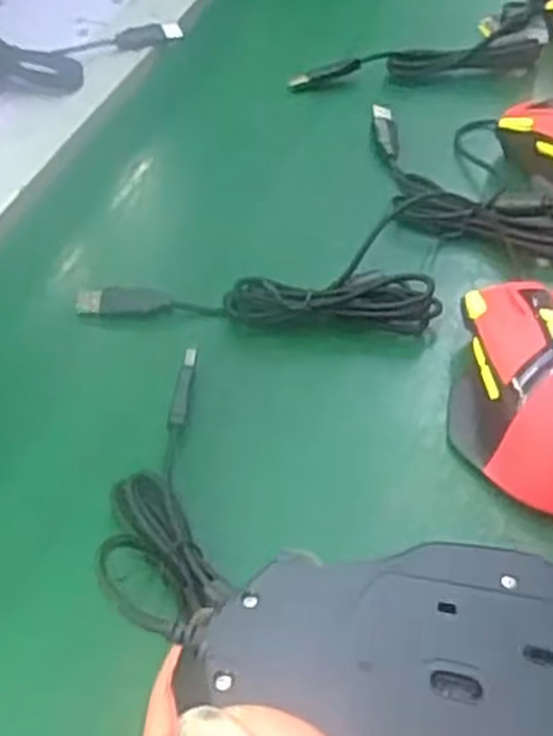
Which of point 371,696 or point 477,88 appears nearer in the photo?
point 371,696

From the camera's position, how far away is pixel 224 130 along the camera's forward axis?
0.575 m

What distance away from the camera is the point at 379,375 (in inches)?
15.84

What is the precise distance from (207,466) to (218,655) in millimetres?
171

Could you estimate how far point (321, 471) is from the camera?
14.21 inches

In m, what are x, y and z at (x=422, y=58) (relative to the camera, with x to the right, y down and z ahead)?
(0.097, -0.206, 0.580)

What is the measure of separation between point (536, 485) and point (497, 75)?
0.358 m

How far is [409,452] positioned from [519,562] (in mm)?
155

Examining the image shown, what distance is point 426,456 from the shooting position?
367 millimetres

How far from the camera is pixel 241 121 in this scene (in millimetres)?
579

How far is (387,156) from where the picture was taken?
0.511m

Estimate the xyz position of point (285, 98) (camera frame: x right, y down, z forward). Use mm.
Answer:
(6, -179, 582)

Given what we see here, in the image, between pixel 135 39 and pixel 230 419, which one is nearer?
pixel 230 419

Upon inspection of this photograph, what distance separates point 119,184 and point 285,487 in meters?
0.264

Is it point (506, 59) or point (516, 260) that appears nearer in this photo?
point (516, 260)

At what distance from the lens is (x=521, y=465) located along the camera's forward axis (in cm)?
33.5

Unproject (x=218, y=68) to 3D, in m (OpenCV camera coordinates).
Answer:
(-0.040, -0.210, 0.616)

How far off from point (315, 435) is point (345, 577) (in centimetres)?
17.2

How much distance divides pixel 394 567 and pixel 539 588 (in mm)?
36

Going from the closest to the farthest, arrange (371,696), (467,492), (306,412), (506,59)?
(371,696) → (467,492) → (306,412) → (506,59)

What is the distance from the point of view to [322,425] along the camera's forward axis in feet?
1.245

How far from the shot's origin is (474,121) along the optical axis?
55.0 cm

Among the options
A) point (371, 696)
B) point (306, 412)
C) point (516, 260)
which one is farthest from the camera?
point (516, 260)
